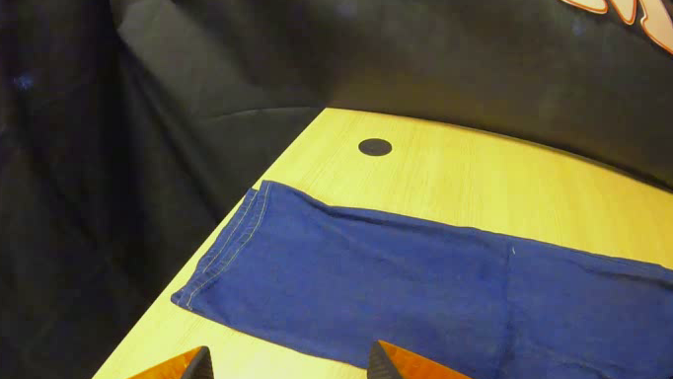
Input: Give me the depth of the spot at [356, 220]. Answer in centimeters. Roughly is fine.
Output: It's about 31 cm away.
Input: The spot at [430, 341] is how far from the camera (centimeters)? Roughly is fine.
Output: Roughly 20 cm from the viewpoint.
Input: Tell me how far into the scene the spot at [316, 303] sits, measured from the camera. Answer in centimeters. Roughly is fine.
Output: Around 23 cm.
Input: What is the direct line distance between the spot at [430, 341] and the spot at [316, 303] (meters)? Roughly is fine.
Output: Close to 0.10 m.
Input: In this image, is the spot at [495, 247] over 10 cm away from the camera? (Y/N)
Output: Y
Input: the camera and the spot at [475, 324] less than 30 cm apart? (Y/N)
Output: Y
